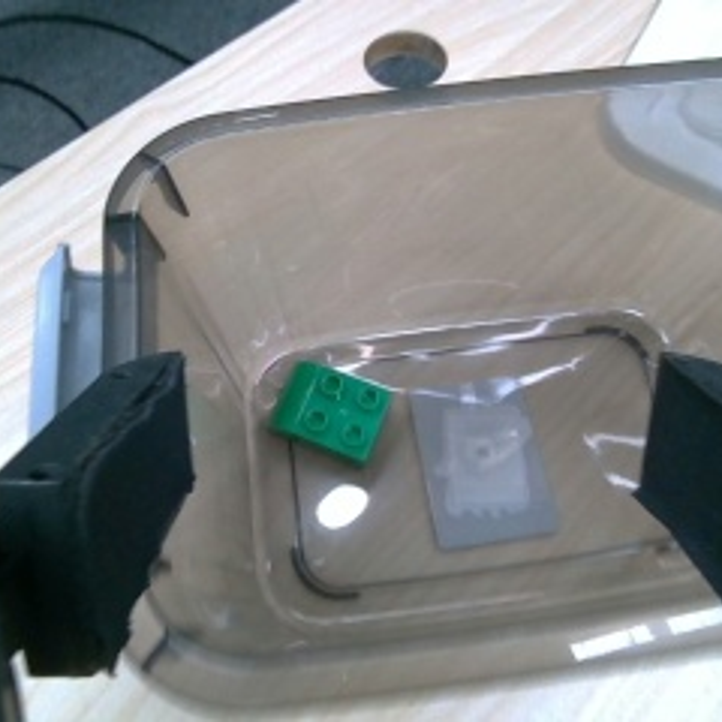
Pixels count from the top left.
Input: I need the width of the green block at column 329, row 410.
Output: approx. 4.4cm
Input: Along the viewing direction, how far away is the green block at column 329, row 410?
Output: approx. 27.2cm
